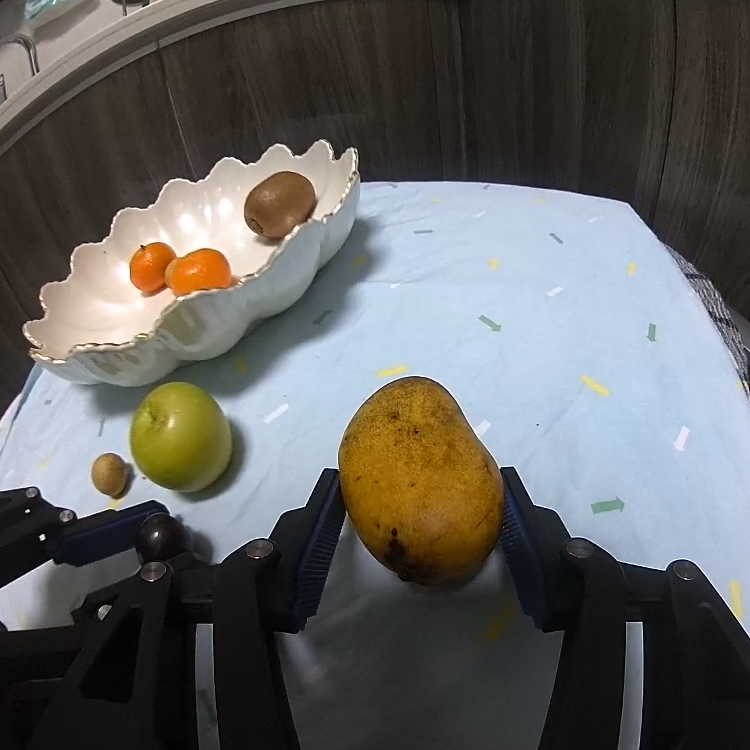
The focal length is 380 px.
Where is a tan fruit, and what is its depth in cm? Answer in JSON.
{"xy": [420, 481], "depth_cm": 9.6}
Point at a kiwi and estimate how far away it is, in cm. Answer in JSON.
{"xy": [282, 201], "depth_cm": 25.3}
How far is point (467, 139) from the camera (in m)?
0.548
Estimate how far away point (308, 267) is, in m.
0.182
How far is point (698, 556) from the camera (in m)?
0.101
